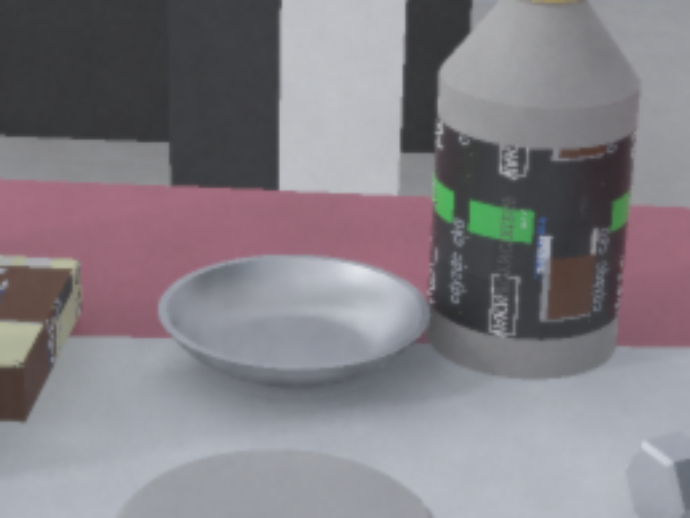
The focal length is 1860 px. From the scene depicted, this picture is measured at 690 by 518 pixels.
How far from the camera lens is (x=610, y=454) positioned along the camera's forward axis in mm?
589

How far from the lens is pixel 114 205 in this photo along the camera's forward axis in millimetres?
778

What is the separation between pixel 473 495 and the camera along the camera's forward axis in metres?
0.564

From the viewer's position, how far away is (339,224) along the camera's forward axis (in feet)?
2.514

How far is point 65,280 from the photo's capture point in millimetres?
650

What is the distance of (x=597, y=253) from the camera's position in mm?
625

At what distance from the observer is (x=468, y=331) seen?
63.7cm

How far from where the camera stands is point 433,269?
0.648 metres

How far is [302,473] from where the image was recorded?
38.5 cm

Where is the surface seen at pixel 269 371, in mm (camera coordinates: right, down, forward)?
(-24, 36, 599)
